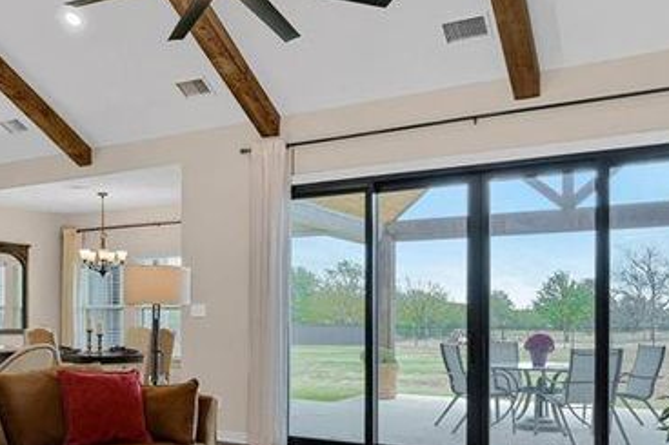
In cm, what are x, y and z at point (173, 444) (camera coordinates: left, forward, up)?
(91, 397, -124)

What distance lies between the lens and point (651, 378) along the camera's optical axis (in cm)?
550

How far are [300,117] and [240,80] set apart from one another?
65cm

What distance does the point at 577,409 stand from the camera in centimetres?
569

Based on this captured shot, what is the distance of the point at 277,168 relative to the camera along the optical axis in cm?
649

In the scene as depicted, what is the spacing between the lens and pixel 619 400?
5.56 meters

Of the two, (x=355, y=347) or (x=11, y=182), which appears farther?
(x=11, y=182)

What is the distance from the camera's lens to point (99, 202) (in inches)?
378

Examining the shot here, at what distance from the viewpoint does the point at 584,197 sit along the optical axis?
586 cm

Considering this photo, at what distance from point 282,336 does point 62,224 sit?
5364mm

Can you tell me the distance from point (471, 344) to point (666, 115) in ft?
6.78

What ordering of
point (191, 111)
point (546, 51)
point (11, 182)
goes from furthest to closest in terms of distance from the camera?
point (11, 182) > point (191, 111) > point (546, 51)

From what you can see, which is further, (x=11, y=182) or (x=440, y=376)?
(x=11, y=182)

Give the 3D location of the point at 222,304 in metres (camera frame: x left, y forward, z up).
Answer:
(1.05, 6.74, -0.77)

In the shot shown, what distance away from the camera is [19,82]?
700cm

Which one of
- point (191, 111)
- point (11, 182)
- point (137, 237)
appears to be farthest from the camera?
point (137, 237)

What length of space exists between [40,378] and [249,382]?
8.81 ft

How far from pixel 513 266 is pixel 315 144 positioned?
6.23 feet

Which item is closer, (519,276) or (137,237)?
(519,276)

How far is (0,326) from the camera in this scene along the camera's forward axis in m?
9.41

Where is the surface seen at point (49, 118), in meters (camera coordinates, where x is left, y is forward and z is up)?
(2.84, 7.27, 1.01)

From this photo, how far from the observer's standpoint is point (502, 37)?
5305 millimetres

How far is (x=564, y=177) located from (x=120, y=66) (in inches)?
148
